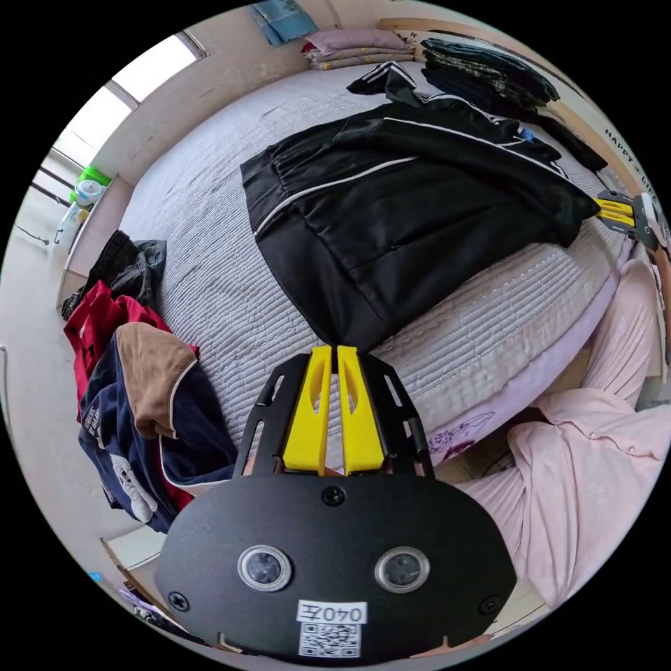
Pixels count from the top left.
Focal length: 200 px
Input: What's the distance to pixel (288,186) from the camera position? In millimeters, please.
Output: That's 275 millimeters.
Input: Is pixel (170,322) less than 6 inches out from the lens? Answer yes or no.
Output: no
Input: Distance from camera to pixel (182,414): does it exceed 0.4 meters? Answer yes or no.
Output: no
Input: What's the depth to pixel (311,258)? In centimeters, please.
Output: It's roughly 23.8 centimeters from the lens.
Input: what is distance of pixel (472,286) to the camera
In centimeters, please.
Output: 21.3 centimeters, roughly.
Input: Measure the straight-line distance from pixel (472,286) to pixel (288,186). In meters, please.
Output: I get 0.335 meters.
